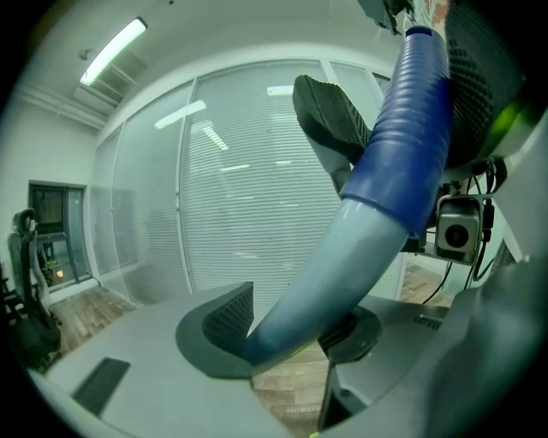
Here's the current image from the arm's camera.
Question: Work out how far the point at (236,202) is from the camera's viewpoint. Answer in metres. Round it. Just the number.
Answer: 0.84

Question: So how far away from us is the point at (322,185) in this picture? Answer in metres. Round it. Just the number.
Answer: 0.80

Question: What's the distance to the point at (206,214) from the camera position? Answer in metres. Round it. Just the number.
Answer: 0.85

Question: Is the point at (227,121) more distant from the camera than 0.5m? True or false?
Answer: True.

